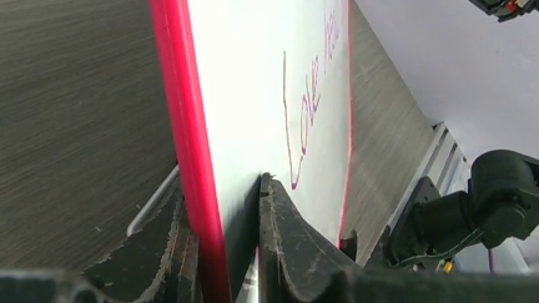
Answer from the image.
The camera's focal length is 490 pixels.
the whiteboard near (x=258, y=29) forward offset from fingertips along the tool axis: 3 centimetres
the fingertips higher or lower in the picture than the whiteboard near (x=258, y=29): Lower
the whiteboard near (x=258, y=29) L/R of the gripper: Right
